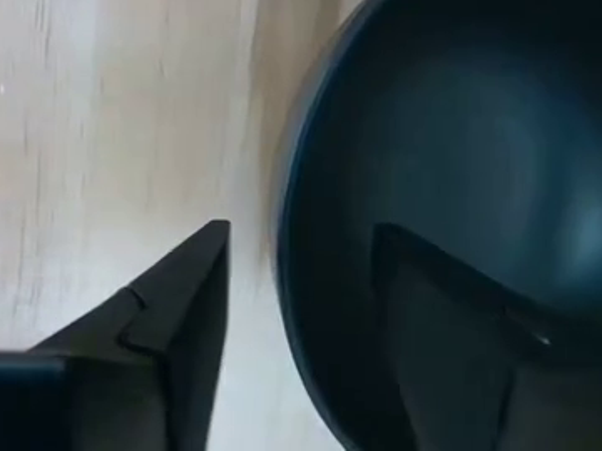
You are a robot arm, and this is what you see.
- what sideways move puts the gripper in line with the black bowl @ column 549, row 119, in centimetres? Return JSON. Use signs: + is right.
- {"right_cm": 8.9}
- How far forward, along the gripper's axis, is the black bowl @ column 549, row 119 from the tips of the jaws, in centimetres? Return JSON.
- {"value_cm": 8.2}
